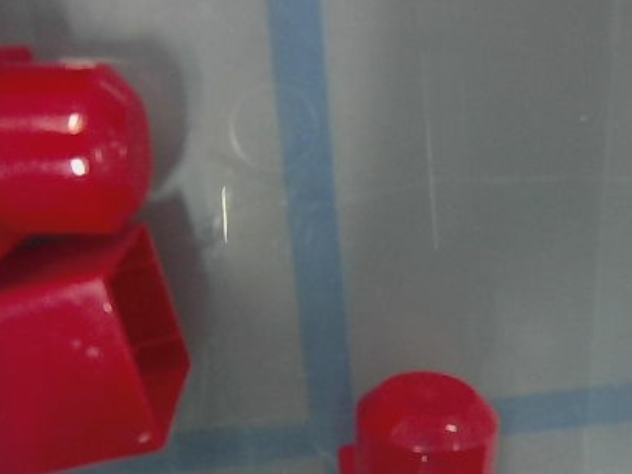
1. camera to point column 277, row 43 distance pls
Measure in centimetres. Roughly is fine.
14 centimetres
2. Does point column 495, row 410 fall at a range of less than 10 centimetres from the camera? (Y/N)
N
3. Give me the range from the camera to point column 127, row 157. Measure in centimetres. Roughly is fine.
12 centimetres
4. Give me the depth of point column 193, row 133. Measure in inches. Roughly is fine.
6 inches
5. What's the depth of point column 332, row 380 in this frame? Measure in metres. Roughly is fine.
0.16 metres
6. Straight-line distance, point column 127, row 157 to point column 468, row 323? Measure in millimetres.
81 millimetres
